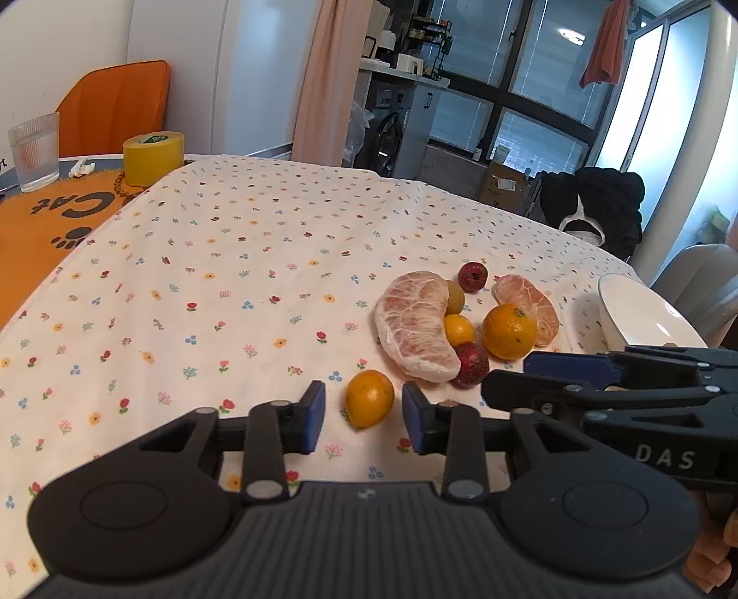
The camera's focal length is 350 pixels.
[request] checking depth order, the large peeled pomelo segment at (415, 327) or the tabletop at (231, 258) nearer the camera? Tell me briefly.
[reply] Going with the large peeled pomelo segment.
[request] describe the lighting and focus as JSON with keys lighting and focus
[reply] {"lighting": "indoor, with bright windows in the background", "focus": "mostly clear across the table"}
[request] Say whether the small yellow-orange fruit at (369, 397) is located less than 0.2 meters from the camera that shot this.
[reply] Yes
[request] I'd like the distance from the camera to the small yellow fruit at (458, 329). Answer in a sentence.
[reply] I'd estimate 0.204 meters.
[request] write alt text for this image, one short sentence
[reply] A black robotic gripper faces small fruits and peeled citrus segments on a floral tablecloth.
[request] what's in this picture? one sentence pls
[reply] A black two-jaw gripper is lined up with a small round orange-yellow fruit on a flower-patterned tablecloth, with more fruit, a white bowl and a room with large windows behind it.
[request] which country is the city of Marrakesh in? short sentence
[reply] Marrakesh is in Morocco.
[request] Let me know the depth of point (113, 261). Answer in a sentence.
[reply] That's 0.203 meters.
